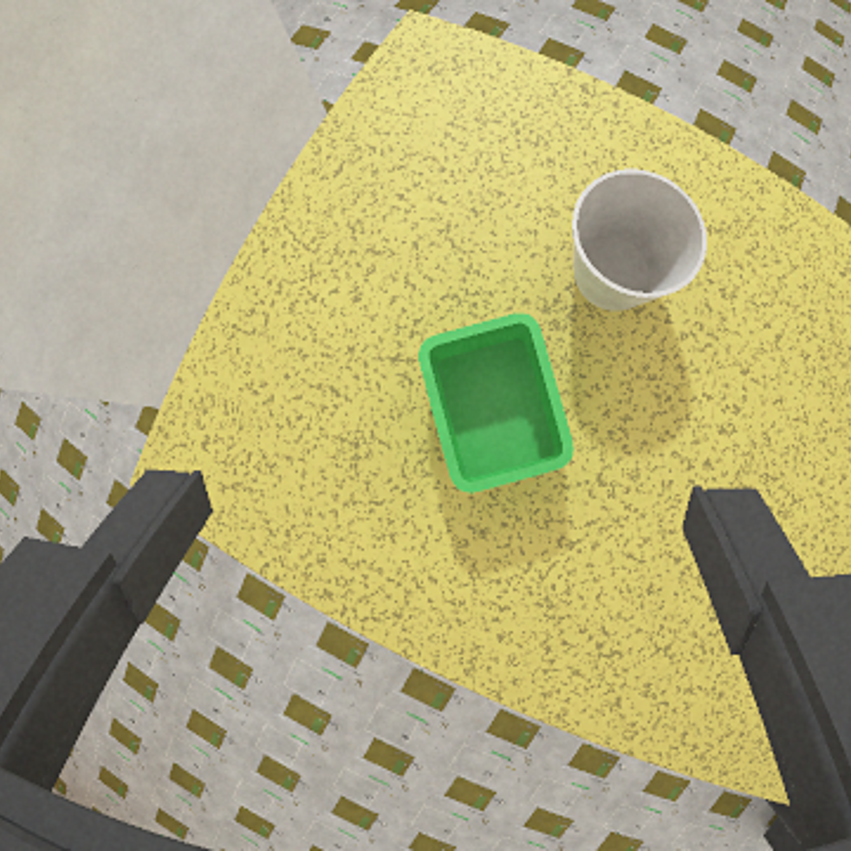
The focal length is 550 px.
In 3D, how far are the fingertips from the bin seen at (495, 403)?

31.4cm.

In 3D, how far are the fingertips from the spot at (561, 348)?

33.1cm.

In 3D, how far are the fingertips from the cup seen at (634, 239)?

36.8cm.

